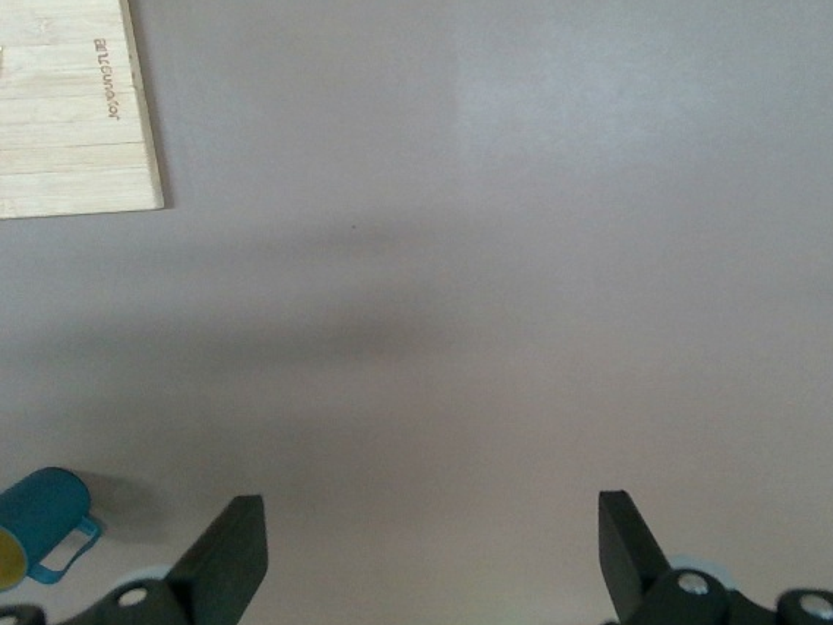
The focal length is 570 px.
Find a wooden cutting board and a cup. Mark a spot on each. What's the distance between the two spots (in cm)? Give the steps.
Wooden cutting board: at (76, 136), depth ≈ 53.3 cm
Cup: at (44, 508), depth ≈ 57.1 cm
Difference in the image plane ≈ 37.3 cm
Depth difference = 57.1 - 53.3 = 3.8 cm
Total distance = sqrt(difference in the image plane^2 + depth difference^2) = sqrt(37.3^2 + 3.8^2) = 37.5 cm
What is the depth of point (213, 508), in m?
0.641
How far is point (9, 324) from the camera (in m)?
0.592
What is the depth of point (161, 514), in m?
0.645
